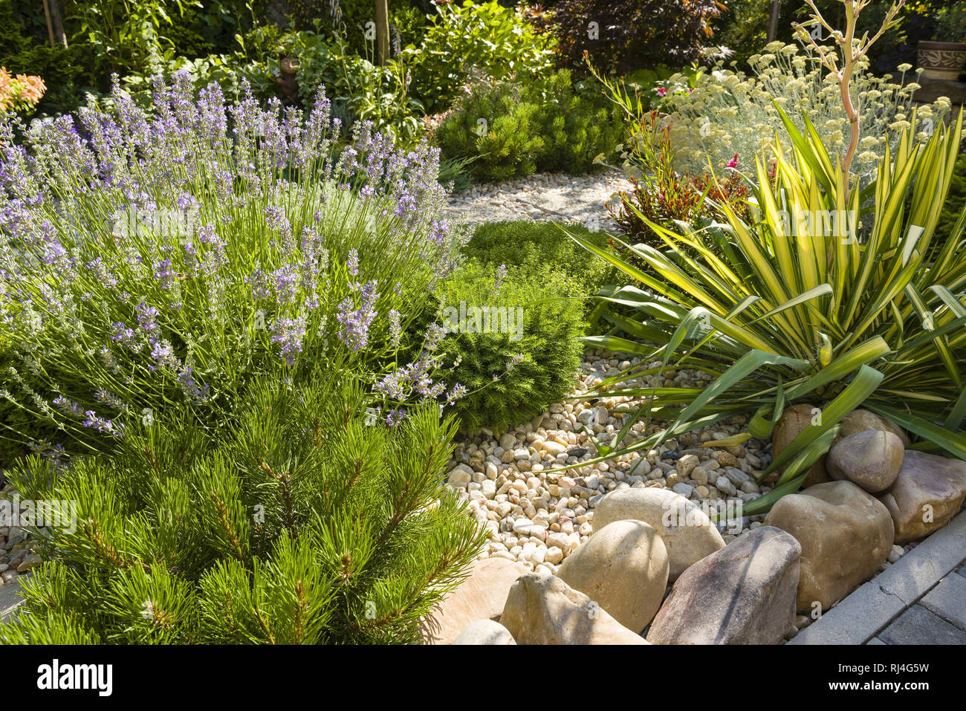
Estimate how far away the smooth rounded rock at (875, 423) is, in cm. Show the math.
Edge pixels: (839, 431), (909, 440)
Physical size: about 28.1 cm
Size in pixels = sqrt((909 - 839)^2 + (440 - 431)^2) = 71 px
Focal length: about 670 px
Distance from the camera = focal length * physical size / size in pixels = 670 * 28.1 / 71 = 265.2 cm
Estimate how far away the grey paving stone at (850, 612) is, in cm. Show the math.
Edge pixels: (789, 644), (874, 580)
Physical size: about 31.9 cm
Size in pixels = sqrt((874 - 789)^2 + (644 - 580)^2) = 106 px
Distance from the camera = focal length * physical size / size in pixels = 670 * 31.9 / 106 = 201.6 cm
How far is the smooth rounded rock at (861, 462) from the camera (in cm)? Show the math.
Edge pixels: (826, 459), (903, 458)
Physical size: about 28.0 cm
Size in pixels = sqrt((903 - 826)^2 + (459 - 458)^2) = 77 px
Distance from the camera = focal length * physical size / size in pixels = 670 * 28.0 / 77 = 243.6 cm
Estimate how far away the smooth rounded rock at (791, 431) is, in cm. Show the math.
Edge pixels: (789, 406), (805, 487)
Physical size: about 33.8 cm
Size in pixels = sqrt((805 - 789)^2 + (487 - 406)^2) = 83 px
Distance from the camera = focal length * physical size / size in pixels = 670 * 33.8 / 83 = 272.8 cm
